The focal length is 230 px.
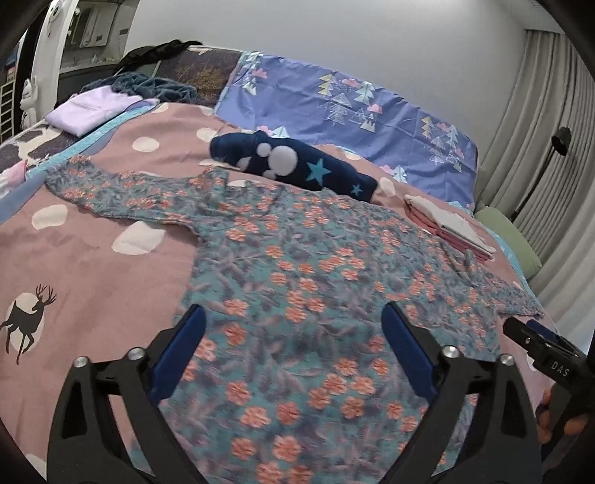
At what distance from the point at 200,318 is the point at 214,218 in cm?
19.1

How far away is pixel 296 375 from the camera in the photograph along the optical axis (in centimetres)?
16.0

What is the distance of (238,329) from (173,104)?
0.701m

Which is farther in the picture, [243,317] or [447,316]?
[447,316]

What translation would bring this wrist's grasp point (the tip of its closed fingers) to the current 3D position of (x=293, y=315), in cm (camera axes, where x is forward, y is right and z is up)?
(6.6, -0.2, -2.9)

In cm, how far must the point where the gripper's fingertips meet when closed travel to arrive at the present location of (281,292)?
8.7

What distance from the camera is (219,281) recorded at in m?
0.198

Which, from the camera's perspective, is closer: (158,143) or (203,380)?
(203,380)

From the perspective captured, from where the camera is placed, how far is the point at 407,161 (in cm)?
101.4

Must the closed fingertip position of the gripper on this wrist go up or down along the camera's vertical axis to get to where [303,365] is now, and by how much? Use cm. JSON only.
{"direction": "down", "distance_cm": 6.6}

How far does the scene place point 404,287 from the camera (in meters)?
0.286

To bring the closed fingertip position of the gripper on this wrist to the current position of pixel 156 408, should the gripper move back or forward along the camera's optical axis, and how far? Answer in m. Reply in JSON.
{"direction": "back", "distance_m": 0.089}

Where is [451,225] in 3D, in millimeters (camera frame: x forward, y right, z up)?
(474, 386, 42)

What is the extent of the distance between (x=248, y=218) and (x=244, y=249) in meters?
0.058

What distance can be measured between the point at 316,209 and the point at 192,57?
1149 millimetres

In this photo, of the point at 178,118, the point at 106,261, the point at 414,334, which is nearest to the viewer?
the point at 414,334

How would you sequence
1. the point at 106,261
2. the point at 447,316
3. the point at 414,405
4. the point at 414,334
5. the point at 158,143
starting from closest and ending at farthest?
1. the point at 414,334
2. the point at 414,405
3. the point at 106,261
4. the point at 447,316
5. the point at 158,143

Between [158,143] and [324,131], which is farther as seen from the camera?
[324,131]

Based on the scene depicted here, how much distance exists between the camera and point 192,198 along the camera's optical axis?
0.293 m

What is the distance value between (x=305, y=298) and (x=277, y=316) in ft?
0.131

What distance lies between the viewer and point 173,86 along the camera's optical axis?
2.446ft

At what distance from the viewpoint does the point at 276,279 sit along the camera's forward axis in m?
0.227

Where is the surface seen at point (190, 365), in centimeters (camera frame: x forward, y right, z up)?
(13.6, -7.6, -8.9)

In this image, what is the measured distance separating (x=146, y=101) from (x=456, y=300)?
3.087 feet

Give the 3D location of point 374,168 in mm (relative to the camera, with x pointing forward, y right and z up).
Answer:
(724, 267, 251)

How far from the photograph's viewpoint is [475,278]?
329mm

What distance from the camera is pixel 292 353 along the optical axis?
0.174 metres
